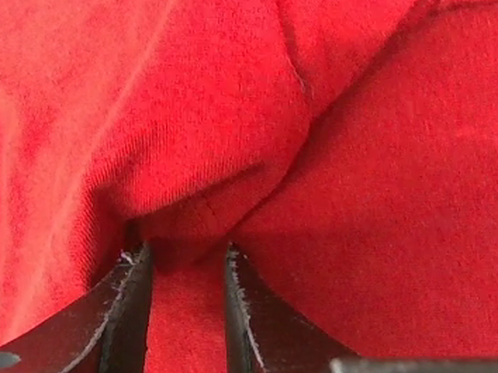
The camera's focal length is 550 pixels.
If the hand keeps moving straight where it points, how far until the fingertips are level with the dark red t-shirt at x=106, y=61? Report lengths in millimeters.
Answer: 50 mm.
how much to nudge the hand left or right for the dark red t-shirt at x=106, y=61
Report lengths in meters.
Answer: Left 0.022 m.
